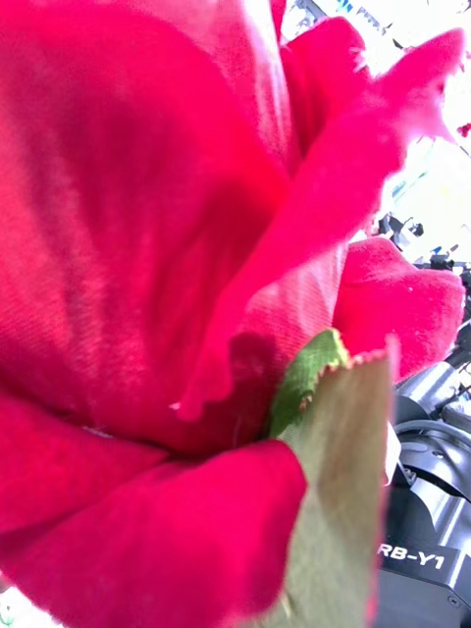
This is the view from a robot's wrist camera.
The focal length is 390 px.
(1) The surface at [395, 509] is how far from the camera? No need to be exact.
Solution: About 19cm.
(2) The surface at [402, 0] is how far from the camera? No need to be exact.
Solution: About 404cm.
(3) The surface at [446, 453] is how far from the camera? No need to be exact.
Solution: About 22cm.
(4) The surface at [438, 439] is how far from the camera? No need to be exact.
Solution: About 23cm.
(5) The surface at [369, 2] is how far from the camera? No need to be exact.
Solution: About 427cm.
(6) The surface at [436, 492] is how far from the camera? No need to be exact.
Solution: About 19cm.
